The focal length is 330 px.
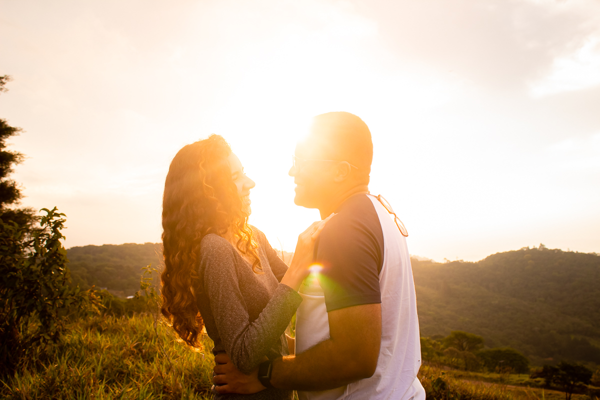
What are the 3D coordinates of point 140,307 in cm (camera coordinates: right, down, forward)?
(-540, 364, 1111)

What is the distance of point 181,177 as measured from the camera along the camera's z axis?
2.40 meters

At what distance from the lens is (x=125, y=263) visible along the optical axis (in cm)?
2741

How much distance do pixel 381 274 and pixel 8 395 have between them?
5.15 m

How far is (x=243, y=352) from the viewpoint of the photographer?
1763mm

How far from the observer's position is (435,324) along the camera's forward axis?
150 ft

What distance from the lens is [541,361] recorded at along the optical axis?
43688 mm

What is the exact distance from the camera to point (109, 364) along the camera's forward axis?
5070 mm

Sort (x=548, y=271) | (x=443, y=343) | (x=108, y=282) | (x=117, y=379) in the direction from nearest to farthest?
(x=117, y=379) < (x=108, y=282) < (x=443, y=343) < (x=548, y=271)

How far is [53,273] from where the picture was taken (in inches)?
200

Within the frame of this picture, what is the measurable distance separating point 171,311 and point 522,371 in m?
47.2

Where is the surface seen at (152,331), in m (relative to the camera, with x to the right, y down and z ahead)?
(-3.02, 2.69, 6.72)

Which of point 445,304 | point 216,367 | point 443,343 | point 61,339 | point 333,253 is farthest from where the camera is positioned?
point 445,304

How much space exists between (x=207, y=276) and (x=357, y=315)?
91cm

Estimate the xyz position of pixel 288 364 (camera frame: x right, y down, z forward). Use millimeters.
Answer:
(-64, 934, 1856)

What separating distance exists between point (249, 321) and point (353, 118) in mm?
1467

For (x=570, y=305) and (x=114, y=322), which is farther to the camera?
(x=570, y=305)

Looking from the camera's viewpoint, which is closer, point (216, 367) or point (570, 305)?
point (216, 367)

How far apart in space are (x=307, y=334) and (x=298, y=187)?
1014 millimetres

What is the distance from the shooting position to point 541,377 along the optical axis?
79.3ft

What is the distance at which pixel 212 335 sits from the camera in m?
2.12

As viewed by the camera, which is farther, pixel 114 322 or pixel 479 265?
pixel 479 265

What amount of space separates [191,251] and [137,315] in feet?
26.2
